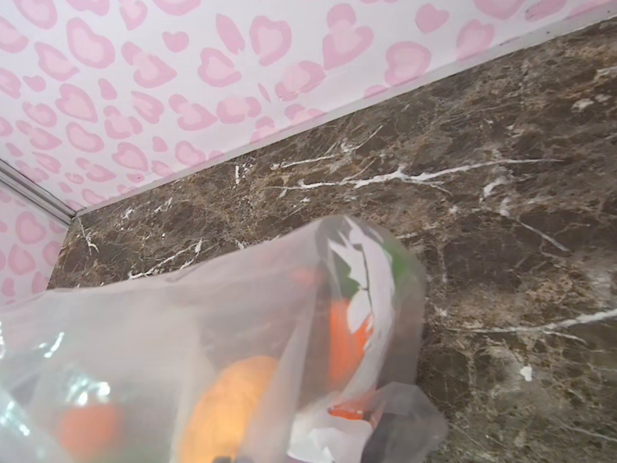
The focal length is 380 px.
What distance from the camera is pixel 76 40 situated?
1.714 feet

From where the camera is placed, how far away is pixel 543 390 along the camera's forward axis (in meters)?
0.332

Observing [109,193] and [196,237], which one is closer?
[196,237]

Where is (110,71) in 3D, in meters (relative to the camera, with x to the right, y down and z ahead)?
(-0.308, -0.234, 0.563)

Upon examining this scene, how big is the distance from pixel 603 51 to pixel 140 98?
1.899 feet

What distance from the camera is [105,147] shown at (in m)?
0.686

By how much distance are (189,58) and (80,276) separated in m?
0.447

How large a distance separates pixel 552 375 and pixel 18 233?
934 mm

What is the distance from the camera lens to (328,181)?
530 millimetres

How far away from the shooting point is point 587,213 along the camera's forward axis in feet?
1.272

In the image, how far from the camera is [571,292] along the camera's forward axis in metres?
0.360

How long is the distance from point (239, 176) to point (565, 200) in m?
0.406

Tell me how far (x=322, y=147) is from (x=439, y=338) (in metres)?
0.297

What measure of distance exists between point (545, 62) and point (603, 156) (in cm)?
13.1

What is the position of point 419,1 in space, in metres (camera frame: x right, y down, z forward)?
(0.121, -0.248, 0.500)

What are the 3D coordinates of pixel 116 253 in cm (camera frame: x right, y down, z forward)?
(-36.3, 3.9, 66.7)

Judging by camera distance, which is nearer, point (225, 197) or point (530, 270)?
point (530, 270)

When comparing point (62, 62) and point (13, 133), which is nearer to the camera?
point (62, 62)

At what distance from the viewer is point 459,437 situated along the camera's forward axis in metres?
0.334

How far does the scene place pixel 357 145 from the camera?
1.770 feet

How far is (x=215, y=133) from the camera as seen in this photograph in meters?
0.659

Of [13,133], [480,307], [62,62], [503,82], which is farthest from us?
[13,133]

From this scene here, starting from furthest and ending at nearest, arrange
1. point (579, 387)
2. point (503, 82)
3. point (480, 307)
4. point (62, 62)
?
1. point (62, 62)
2. point (503, 82)
3. point (480, 307)
4. point (579, 387)
